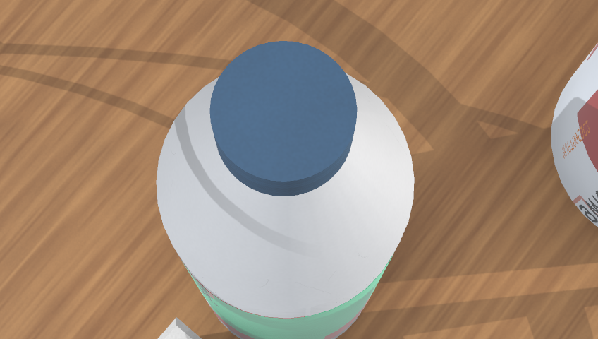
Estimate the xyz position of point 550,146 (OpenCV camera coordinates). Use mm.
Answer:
(100, -9, 407)

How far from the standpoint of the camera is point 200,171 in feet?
0.788

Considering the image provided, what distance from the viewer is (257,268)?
24.6 cm

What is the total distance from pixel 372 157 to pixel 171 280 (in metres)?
0.170

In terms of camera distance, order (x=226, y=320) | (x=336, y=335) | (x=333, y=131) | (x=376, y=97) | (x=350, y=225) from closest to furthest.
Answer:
(x=333, y=131), (x=350, y=225), (x=376, y=97), (x=226, y=320), (x=336, y=335)

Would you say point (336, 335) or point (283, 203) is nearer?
point (283, 203)

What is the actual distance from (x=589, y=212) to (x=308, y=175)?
0.213m

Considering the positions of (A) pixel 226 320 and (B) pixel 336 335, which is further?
(B) pixel 336 335

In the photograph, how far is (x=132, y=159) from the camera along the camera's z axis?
0.405 meters

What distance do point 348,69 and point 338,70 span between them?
20.5cm

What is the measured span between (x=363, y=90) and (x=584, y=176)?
13.9 centimetres

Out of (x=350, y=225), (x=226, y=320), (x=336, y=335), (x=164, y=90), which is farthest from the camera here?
(x=164, y=90)

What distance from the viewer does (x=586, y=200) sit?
1.259ft

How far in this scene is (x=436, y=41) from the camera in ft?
1.373

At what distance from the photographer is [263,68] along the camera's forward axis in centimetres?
21.1

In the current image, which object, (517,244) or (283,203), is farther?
(517,244)

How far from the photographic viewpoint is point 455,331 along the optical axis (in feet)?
1.275

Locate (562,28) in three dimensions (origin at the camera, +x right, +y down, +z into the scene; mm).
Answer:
(108, -58, 420)

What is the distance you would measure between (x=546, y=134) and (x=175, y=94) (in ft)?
0.487

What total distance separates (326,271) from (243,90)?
0.193ft

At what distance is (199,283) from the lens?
0.279m

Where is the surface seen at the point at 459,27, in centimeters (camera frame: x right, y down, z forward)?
(6.6, -5.8, 42.0)

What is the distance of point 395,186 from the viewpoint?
25.4 centimetres
